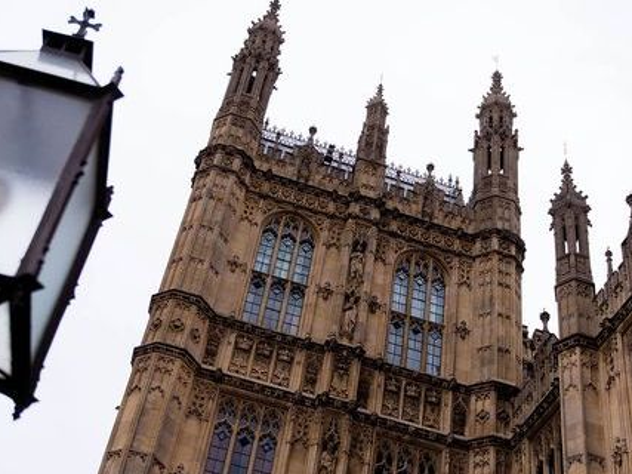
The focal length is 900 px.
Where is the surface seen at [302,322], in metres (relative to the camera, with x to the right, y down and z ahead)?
(-0.37, 2.35, 24.86)

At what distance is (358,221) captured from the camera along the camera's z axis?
27519 mm

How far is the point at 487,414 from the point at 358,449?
371 centimetres

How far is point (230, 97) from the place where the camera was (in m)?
29.4

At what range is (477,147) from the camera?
31.3m

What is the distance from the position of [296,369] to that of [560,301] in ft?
23.1

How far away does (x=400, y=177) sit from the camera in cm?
3454

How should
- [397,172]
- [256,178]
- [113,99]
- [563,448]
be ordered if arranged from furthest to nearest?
1. [397,172]
2. [256,178]
3. [563,448]
4. [113,99]

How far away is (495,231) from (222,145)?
886 centimetres

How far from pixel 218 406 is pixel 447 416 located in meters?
6.15

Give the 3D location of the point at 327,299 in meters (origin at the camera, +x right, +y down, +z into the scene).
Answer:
(0.33, 1.77, 25.36)

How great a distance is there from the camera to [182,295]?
2269 cm

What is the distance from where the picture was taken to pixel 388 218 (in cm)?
2864

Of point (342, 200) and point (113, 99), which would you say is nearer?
point (113, 99)

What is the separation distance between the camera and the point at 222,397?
2220cm

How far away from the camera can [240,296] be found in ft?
81.0

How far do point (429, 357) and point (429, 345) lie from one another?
0.43m

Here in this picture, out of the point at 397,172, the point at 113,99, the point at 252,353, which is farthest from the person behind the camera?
the point at 397,172

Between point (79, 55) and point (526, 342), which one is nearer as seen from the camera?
point (79, 55)

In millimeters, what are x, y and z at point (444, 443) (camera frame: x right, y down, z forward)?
(3309, 5306, 23021)

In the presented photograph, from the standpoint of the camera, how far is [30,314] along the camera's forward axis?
133 inches

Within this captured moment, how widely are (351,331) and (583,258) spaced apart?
6.69 m

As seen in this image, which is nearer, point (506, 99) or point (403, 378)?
point (403, 378)
